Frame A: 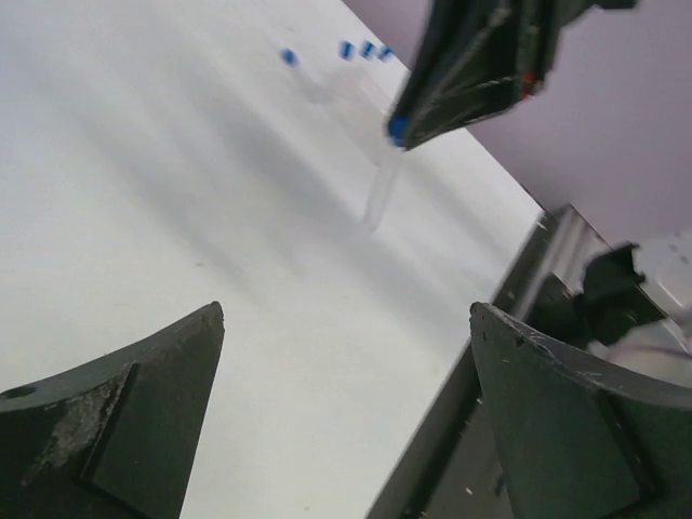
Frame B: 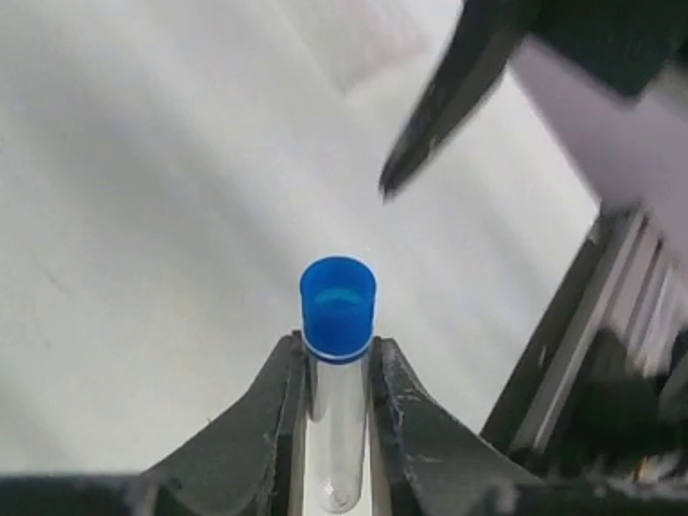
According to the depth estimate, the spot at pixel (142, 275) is 0.327 m from the camera.
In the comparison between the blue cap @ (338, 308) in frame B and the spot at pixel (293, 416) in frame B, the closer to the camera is the spot at pixel (293, 416) in frame B.
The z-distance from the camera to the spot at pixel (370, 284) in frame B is 0.126 m.
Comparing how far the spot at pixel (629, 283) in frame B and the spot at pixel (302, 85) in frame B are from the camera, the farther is the spot at pixel (629, 283) in frame B.
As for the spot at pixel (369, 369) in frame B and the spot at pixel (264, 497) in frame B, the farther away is the spot at pixel (369, 369) in frame B.
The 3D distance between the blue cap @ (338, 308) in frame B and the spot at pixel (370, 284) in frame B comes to 0.007 m.
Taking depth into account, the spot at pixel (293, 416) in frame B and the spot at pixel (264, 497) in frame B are 0.030 m apart.
